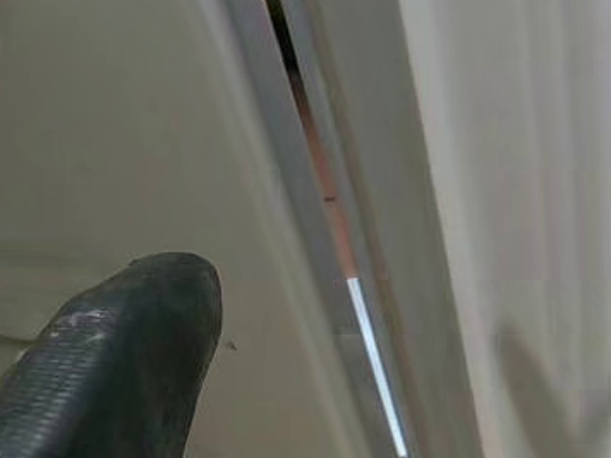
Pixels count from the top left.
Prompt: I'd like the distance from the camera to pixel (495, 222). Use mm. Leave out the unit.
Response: 195

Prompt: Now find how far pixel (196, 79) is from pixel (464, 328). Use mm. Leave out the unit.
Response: 124

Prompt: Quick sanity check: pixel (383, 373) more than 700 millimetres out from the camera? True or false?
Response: false

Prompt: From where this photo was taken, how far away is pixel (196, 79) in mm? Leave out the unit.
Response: 247

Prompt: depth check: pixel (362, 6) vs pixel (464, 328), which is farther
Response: pixel (464, 328)

